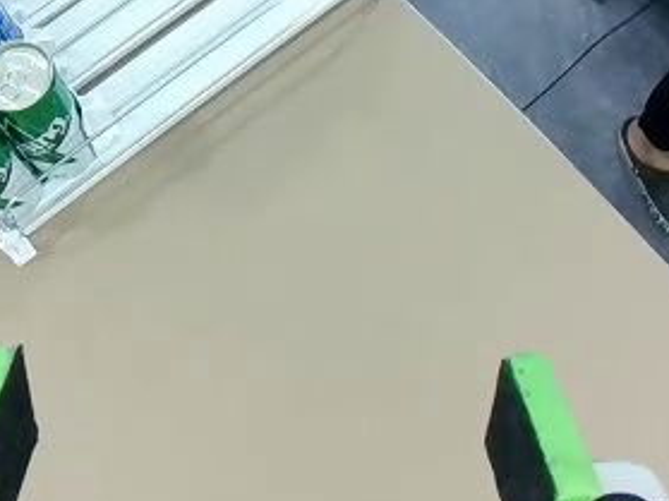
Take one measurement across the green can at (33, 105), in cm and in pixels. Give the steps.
Physical span ≈ 5.1 cm
Opposite edges: (2, 126), (66, 84)
Span in pixels = sqrt((66 - 2)^2 + (126 - 84)^2) = 77 px
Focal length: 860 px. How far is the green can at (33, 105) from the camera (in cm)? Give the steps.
Distance from the camera = focal length * physical span / span in pixels = 860 * 5.1 / 77 = 57.0 cm
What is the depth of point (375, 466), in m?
0.57
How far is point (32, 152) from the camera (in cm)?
59.7
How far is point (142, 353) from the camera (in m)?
0.61
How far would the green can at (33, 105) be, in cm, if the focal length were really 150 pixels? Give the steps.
Distance from the camera = focal length * physical span / span in pixels = 150 * 5.1 / 77 = 9.9 cm
